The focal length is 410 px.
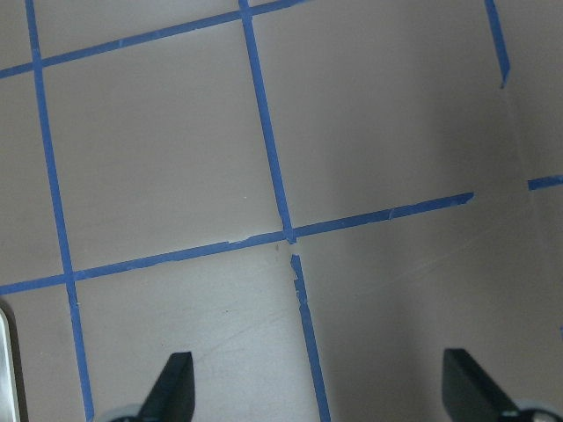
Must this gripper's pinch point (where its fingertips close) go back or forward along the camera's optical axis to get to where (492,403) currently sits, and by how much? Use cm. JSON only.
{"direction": "back", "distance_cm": 5.0}

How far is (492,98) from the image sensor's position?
40.5 cm

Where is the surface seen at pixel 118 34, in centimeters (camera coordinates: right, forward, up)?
(-18.1, 44.6, 19.5)

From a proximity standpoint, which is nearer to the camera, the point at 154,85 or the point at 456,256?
the point at 456,256

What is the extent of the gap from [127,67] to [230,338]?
0.311 metres

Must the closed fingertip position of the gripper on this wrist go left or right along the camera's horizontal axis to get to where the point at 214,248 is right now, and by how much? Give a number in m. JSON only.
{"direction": "left", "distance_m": 0.085}

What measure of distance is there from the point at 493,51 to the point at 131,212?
0.405m

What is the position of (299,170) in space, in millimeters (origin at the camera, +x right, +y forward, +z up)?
(16, 419, 44)

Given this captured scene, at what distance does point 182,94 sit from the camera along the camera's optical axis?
0.435 metres

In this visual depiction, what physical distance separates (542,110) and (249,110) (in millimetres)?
291

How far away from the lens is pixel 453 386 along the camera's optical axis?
0.136 meters

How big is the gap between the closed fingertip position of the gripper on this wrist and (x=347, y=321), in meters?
0.256

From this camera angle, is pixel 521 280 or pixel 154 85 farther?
pixel 154 85

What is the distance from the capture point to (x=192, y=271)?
0.424m

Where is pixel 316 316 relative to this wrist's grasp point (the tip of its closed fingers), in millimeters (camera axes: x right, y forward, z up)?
(20, 249, -46)

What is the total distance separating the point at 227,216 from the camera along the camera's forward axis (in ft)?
1.389

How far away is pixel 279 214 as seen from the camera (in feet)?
1.373

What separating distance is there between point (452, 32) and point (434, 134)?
0.345 feet

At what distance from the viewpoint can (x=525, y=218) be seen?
0.395 metres

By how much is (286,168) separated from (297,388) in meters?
0.222

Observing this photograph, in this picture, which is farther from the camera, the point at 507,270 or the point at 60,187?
the point at 60,187

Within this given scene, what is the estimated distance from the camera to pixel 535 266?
39.2cm

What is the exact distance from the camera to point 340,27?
0.423 metres

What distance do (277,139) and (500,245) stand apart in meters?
0.244

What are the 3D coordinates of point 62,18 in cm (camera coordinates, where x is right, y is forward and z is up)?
(-24.7, 45.4, 21.8)
